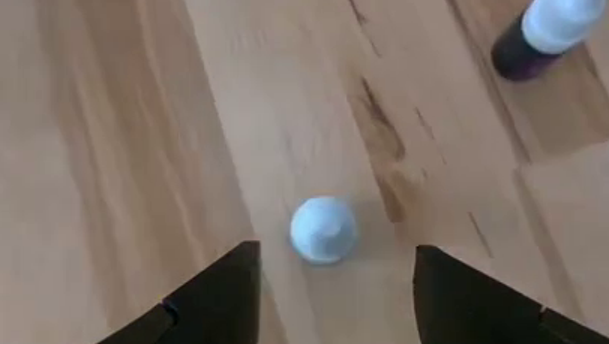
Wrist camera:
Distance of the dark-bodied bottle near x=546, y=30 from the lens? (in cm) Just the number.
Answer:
14.1
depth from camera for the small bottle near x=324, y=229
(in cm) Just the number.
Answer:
12.9
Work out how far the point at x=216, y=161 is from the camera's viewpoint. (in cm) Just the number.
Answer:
16.5
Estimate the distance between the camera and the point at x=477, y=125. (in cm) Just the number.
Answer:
16.9
